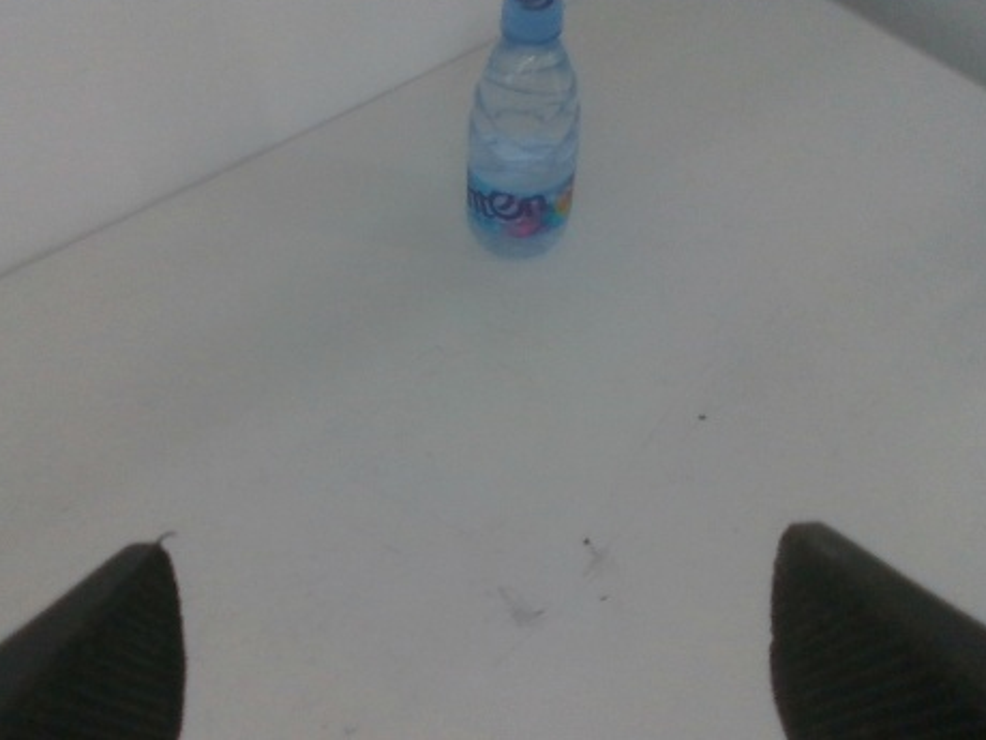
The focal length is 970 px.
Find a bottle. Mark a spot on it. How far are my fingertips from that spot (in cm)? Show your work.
Where the fingertips would meet: pixel (478, 607), depth ≈ 11.9 cm
Bottle: pixel (524, 116), depth ≈ 52.8 cm
Forward = object depth − fingertip depth = 52.8 − 11.9 = 40.9 cm
Right of the fingertips ≈ 3.9 cm
Down from the fingertips ≈ -16.0 cm
Total distance = √(forward² + right² + down²) = √(40.9² + 3.9² + (-16.0)²) = 44.1 cm
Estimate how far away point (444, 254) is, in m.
0.615
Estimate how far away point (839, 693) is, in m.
0.102
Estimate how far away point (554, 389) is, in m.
0.549
